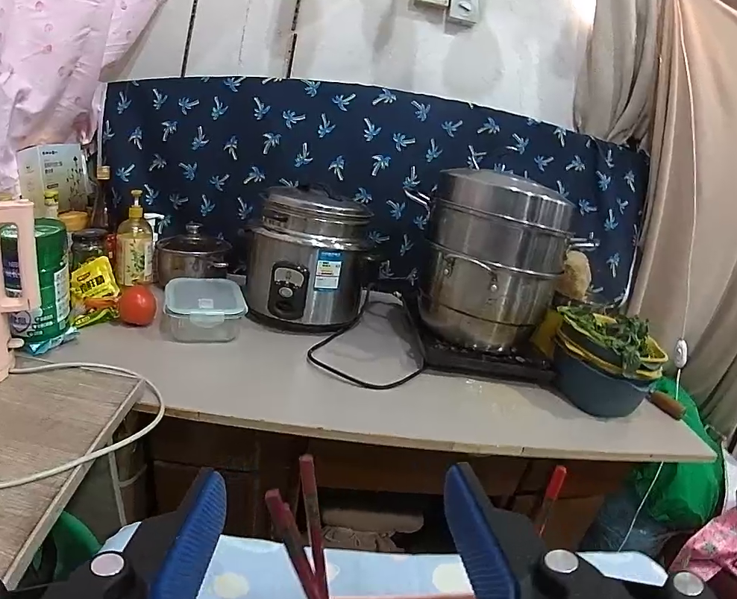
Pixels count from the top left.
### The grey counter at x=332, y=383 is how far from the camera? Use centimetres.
72.1

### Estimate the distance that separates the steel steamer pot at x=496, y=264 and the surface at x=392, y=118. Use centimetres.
47.8

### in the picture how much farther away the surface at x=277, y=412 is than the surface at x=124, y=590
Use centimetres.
55.3

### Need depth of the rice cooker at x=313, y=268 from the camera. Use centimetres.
84.1

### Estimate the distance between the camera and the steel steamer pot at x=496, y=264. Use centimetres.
77.7

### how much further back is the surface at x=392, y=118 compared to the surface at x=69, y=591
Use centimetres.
98.3

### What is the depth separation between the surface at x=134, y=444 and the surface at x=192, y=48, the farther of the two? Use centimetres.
33.9

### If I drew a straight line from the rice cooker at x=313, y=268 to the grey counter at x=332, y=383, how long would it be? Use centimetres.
23.1

